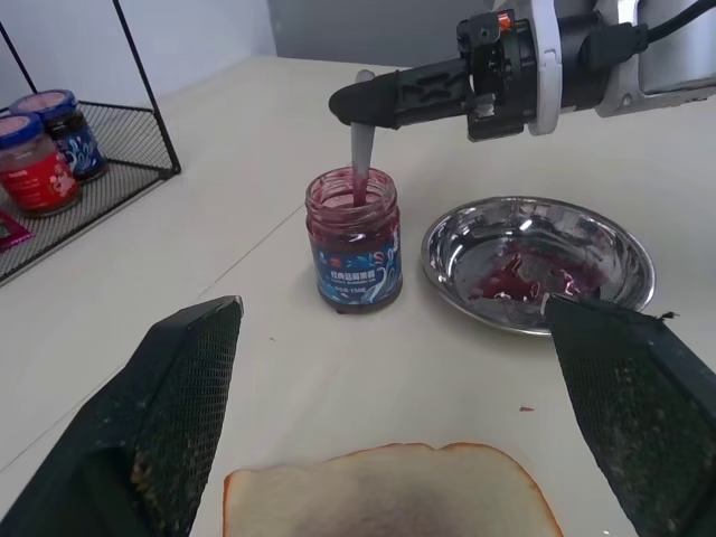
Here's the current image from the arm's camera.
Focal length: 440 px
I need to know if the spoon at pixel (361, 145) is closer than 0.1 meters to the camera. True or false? False
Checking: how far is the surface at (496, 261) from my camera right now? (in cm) 30.2 centimeters
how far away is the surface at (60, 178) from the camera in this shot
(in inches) 16.1 inches
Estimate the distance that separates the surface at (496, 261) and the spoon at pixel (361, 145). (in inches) 4.9 inches
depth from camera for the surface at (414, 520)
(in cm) 17.9 centimeters
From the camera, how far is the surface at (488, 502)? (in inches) 7.1 inches
